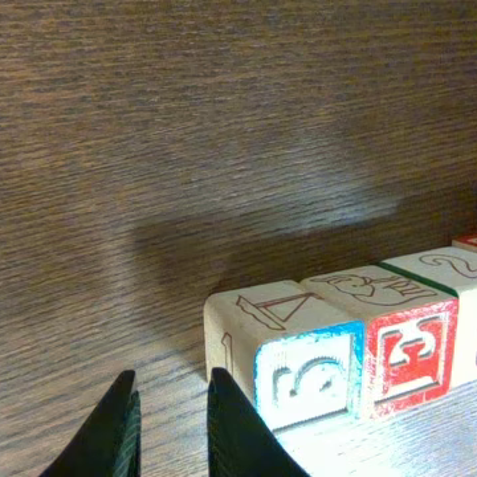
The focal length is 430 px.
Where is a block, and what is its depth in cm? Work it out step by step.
Location: (404, 310)
Edges: (367, 266), (430, 399)
Size in pixels = sqrt((430 - 367)^2 + (399 - 266)^2) = 147 px
True size: about 4.0 cm
Distance from the camera = focal length * true size / size in pixels = 430 * 4.0 / 147 = 11.7 cm
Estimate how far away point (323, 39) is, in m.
0.116
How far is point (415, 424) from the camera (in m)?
0.165
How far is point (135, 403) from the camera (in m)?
0.092
